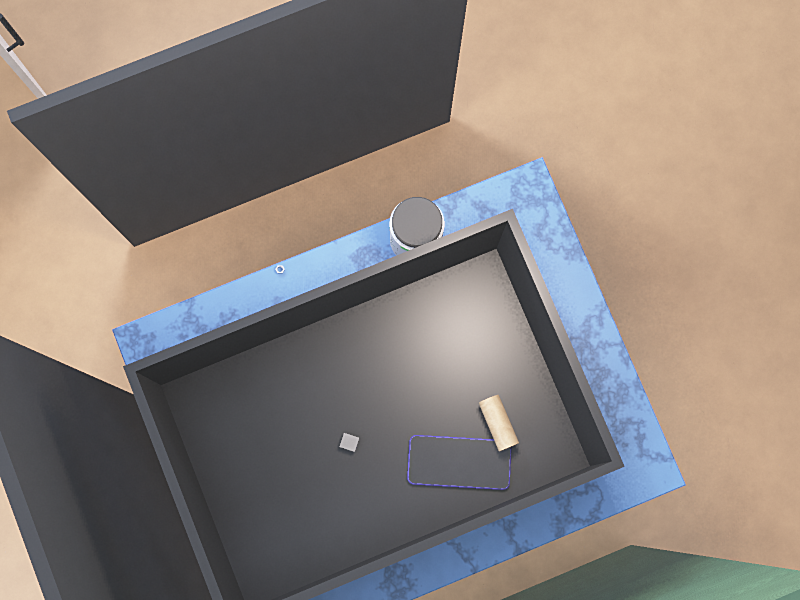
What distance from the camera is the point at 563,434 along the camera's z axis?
2133 mm

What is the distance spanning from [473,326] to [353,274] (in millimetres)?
288

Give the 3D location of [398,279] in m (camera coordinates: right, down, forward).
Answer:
(-0.002, -0.031, 2.079)

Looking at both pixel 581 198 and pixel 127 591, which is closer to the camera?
pixel 127 591

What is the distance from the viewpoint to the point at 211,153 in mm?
2608

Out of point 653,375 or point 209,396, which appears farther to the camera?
point 653,375

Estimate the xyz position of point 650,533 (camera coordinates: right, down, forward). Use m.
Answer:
(0.543, 0.506, 2.952)

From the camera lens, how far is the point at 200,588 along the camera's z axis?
2.791 m

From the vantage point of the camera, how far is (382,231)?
7.165ft

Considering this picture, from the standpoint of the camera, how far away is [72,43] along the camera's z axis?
3.113 m

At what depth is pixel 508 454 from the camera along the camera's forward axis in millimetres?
2120

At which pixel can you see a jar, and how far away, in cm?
(415, 224), 204.2 cm

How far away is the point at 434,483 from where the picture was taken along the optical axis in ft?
6.932

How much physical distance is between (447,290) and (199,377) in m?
0.415

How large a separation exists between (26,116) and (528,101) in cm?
135.4

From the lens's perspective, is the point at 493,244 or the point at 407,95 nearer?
the point at 493,244

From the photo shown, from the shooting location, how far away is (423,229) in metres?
2.041

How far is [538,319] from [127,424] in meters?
1.025
